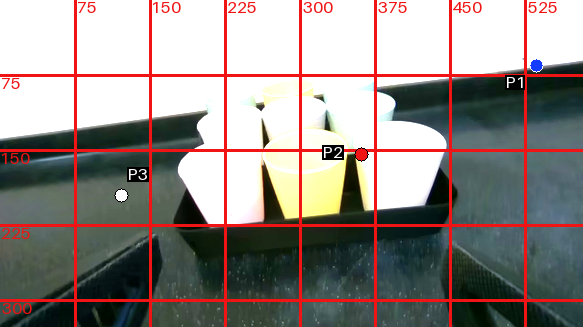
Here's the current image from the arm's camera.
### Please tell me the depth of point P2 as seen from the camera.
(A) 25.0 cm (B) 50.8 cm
A

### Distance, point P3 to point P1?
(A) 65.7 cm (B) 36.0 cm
A

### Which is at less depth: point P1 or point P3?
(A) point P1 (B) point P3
B

